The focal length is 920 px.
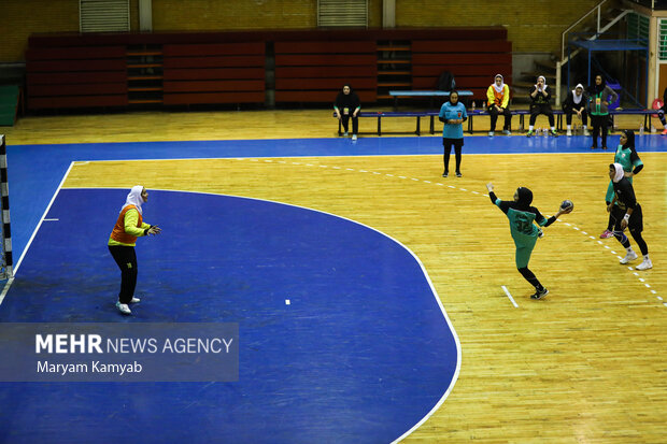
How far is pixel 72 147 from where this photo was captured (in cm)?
2442

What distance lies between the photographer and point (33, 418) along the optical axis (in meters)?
9.41

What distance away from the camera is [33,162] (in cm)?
2228

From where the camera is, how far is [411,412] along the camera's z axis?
31.2 feet

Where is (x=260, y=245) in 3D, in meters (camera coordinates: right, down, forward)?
(-1.21, 0.40, 15.40)

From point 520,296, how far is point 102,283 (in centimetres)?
607

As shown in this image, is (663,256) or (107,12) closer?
(663,256)

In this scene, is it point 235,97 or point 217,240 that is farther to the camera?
point 235,97

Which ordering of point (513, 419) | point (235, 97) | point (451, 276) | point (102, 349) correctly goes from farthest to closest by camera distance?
point (235, 97) → point (451, 276) → point (102, 349) → point (513, 419)

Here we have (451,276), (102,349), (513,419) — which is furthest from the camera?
(451,276)

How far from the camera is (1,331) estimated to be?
11.7 m

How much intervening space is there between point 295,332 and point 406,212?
6253 millimetres

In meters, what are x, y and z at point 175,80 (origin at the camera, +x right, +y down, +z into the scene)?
(-5.31, -4.78, 31.05)

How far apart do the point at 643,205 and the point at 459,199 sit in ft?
11.5

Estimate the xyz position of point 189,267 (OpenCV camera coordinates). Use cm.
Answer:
(-223, 70, 1434)

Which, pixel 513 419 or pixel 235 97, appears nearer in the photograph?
pixel 513 419

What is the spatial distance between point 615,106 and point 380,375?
21376mm

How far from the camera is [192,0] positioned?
31828 millimetres

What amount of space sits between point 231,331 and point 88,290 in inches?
109

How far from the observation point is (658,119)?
2847 centimetres

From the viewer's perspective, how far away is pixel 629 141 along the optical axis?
1480cm

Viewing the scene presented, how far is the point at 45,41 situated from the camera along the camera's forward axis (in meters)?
30.5

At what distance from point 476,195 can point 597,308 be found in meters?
6.45
